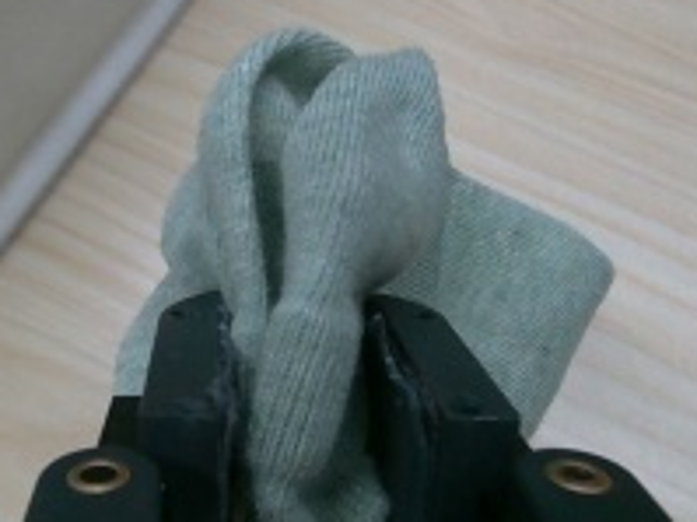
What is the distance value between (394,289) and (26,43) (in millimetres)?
106

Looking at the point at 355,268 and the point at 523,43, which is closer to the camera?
the point at 355,268

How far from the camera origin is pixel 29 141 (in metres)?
0.182

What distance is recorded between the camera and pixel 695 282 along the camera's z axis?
7.80 inches

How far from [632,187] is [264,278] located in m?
0.144

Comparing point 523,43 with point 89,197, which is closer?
point 89,197

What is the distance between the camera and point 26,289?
0.585ft

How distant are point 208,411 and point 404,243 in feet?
0.136

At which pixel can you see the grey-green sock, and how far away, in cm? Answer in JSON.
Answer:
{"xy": [348, 327], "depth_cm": 8.8}

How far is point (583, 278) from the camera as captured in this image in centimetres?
12.5

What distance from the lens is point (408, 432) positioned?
82 mm

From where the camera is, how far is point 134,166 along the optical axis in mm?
199

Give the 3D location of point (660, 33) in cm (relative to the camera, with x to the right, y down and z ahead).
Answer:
(8.7, -6.5, 23.8)

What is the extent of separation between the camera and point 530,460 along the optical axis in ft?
0.248

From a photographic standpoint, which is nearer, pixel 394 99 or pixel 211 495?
pixel 211 495

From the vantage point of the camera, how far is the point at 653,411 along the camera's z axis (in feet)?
0.593

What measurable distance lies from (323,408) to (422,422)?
0.011 m

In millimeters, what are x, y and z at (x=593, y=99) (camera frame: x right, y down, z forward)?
(66, -44, 224)
